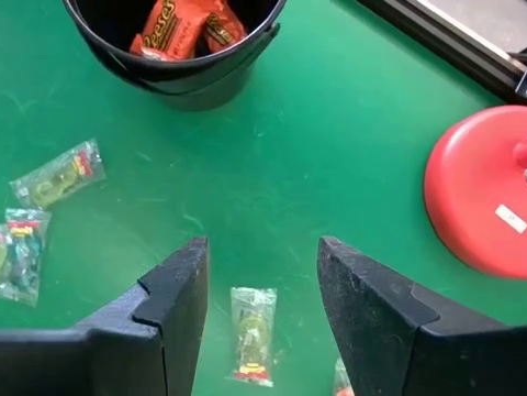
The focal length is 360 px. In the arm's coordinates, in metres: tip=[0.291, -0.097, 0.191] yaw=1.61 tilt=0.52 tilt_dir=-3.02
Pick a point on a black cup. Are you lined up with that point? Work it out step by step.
Black cup: at (198, 83)
Where the gripper would land: (262, 254)
Offset right in the image: about -0.041 m
Offset up in the image: about 0.107 m
Image right, in the arm's axes = (cos(yaw), sin(yaw)) = (cos(1.61), sin(1.61)) = (-0.039, 0.999)
Image up, in the arm's axes = (-sin(yaw), cos(yaw)) = (-0.999, -0.039)
Move = offset right * image right + offset up * image up = -0.041 * (-0.039, 0.999) + 0.107 * (-0.999, -0.039) = (-0.105, -0.045) m
Target = tip + move = (0.291, -0.097) + (-0.105, -0.045) = (0.186, -0.142) m
Distance to move = sqrt((-0.105)^2 + (-0.045)^2) = 0.114 m
Lined up (within 0.02 m)? 0.114 >= 0.02, so no
